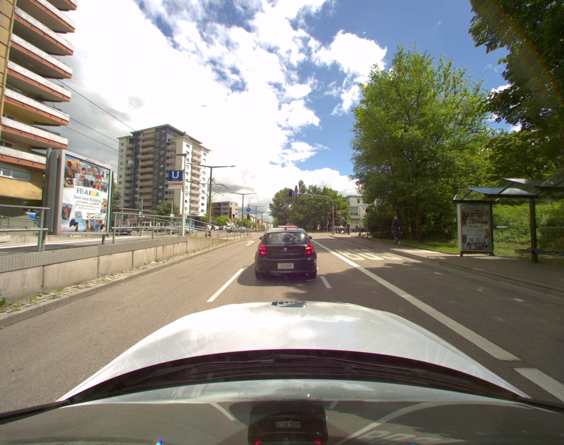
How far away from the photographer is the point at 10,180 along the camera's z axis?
2036 cm

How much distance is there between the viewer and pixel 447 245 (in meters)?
13.0

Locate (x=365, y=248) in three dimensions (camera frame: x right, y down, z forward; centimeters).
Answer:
(494, 165, 1302)

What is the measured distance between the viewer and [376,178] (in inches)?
543

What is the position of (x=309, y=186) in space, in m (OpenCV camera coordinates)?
(8.19, -11.53, 71.98)

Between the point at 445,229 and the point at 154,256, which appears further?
the point at 445,229

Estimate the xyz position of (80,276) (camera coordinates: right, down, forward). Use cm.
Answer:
(-486, 130, 499)

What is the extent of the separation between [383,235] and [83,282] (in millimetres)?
20789

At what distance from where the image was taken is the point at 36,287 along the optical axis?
4.10 metres

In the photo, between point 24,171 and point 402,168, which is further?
point 24,171

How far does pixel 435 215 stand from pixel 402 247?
399 inches

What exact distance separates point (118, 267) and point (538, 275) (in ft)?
37.1

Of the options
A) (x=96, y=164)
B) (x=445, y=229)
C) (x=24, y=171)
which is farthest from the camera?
(x=24, y=171)

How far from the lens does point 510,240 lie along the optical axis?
39.1 feet

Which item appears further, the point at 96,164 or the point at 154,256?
the point at 154,256

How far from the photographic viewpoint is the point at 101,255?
550cm

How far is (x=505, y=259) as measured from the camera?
26.3 ft

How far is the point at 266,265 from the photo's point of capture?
5451 millimetres

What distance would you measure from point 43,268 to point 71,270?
0.54 meters

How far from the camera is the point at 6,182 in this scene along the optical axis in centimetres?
2012

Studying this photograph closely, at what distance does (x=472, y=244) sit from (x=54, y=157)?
1394 cm

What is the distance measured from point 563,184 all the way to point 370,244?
30.2ft

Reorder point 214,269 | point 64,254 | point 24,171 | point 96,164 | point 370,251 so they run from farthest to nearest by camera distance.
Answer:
point 24,171
point 370,251
point 214,269
point 96,164
point 64,254
